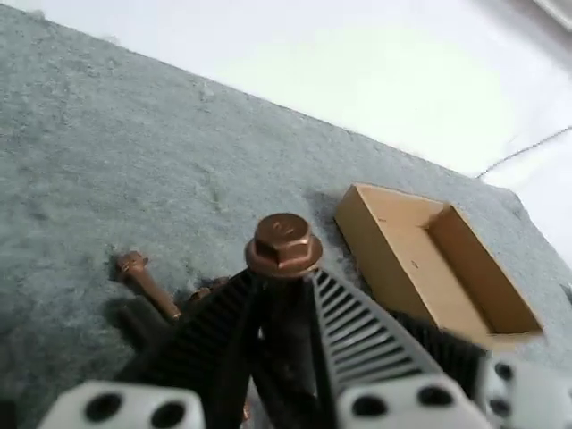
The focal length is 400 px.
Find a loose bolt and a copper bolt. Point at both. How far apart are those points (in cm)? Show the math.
Loose bolt: pixel (144, 280), depth ≈ 23.6 cm
Copper bolt: pixel (284, 244), depth ≈ 11.2 cm
Difference across the image ≈ 8.8 cm
Depth difference = 23.6 − 11.2 = 12.4 cm
Straight-line distance = √(difference across the image² + depth difference²) = √(8.8² + 12.4²) = 15.2 cm
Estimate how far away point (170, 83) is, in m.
0.40
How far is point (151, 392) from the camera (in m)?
0.08
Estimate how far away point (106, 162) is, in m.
0.28
